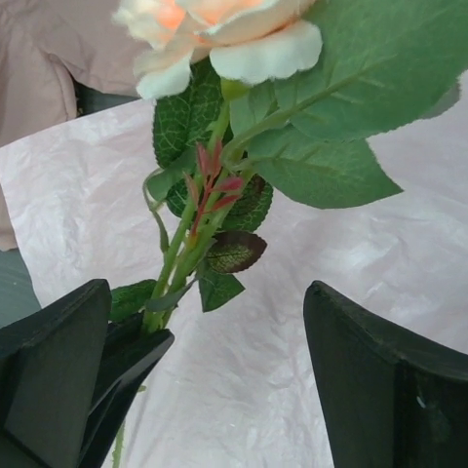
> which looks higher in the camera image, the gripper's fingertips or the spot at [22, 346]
The gripper's fingertips
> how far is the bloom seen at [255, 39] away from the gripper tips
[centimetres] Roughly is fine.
About 8 cm
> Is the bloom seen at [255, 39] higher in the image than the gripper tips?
Yes
